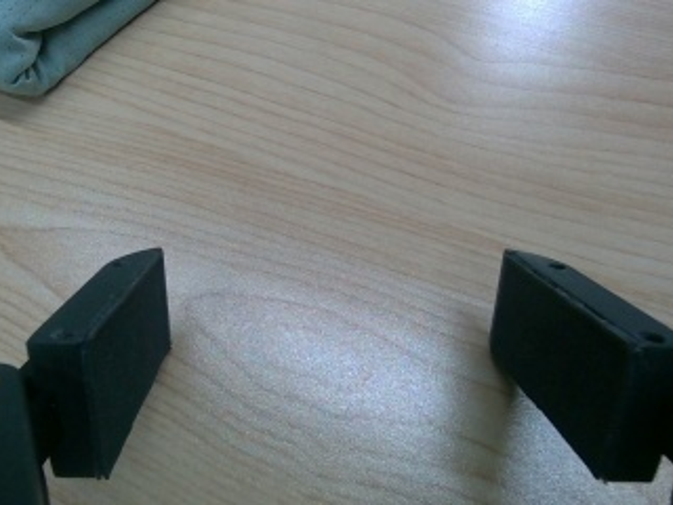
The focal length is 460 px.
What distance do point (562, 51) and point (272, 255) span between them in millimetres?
131

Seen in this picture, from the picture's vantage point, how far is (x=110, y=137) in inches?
5.20

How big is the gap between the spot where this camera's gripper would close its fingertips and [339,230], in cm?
1.7

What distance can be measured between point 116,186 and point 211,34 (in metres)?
0.072

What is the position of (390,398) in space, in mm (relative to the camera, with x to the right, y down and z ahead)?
(12, 33, 104)

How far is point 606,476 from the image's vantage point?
0.229 ft

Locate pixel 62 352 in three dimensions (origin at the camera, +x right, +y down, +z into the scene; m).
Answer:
(-0.037, 0.013, 0.058)

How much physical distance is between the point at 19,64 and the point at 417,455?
14.7 centimetres

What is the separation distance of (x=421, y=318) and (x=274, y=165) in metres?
0.060

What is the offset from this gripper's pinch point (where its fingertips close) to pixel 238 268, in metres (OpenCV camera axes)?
(-0.023, -0.002, 0.003)

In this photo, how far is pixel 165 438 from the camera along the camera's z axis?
0.309ft

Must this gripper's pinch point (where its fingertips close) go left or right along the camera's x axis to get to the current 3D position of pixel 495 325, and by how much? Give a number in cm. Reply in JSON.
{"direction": "right", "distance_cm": 3.8}

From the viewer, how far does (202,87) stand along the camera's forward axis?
0.481 ft

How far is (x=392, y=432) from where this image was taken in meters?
0.100

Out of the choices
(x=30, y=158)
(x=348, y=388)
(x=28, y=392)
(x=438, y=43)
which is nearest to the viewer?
(x=28, y=392)

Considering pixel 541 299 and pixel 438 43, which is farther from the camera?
pixel 438 43

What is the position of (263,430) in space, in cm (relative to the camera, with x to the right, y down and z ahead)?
(-1.6, 3.8, 9.7)

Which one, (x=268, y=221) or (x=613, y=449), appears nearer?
(x=613, y=449)

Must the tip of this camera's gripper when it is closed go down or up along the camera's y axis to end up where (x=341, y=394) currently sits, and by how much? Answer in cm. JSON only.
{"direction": "down", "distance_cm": 2.5}

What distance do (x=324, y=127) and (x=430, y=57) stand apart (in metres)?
0.050

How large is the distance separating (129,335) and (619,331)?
0.239 feet

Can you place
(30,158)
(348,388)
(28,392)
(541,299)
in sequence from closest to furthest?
(28,392)
(541,299)
(348,388)
(30,158)

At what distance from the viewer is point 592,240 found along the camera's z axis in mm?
130

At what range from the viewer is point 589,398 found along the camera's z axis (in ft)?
0.236

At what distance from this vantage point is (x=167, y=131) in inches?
5.33

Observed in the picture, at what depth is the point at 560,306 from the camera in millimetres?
77

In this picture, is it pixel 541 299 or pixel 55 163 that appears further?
pixel 55 163
